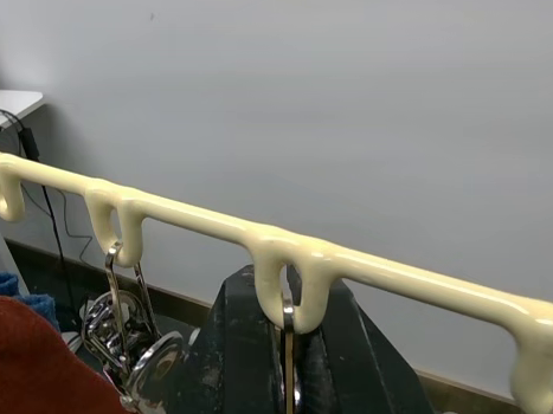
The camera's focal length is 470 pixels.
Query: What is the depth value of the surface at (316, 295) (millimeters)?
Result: Approximately 73 mm.
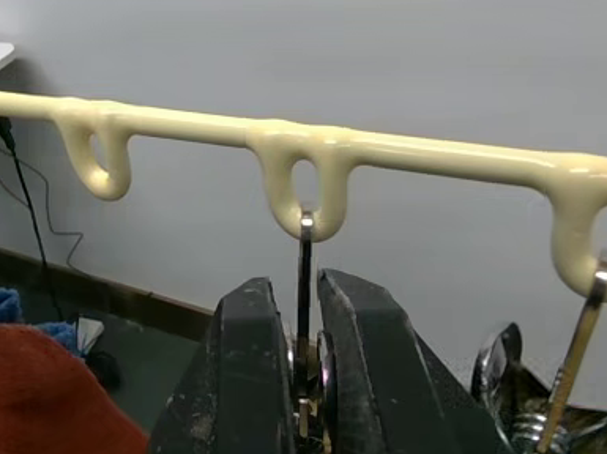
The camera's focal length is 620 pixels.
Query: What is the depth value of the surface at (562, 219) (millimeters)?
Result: Approximately 101 mm.
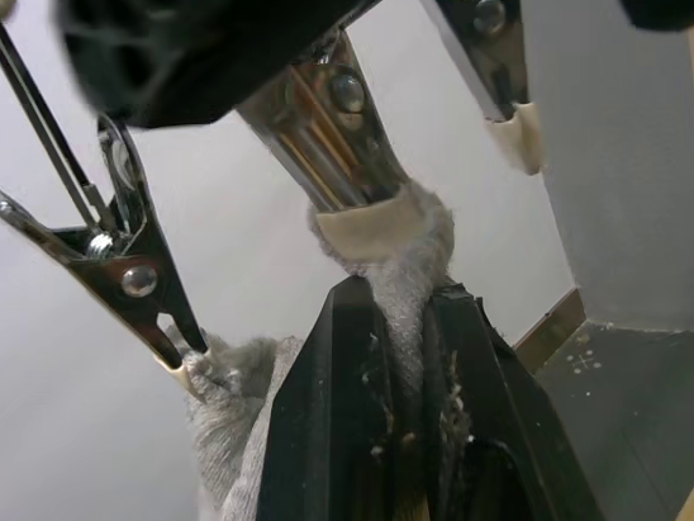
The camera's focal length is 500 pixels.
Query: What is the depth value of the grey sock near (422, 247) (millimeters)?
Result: Approximately 91 mm.
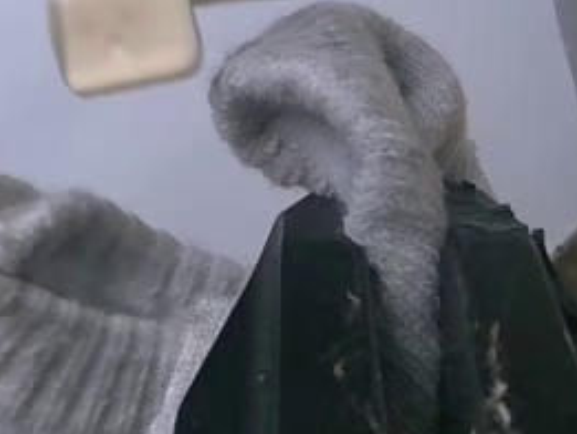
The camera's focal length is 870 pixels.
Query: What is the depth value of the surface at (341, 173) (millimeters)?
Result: Approximately 88 mm.
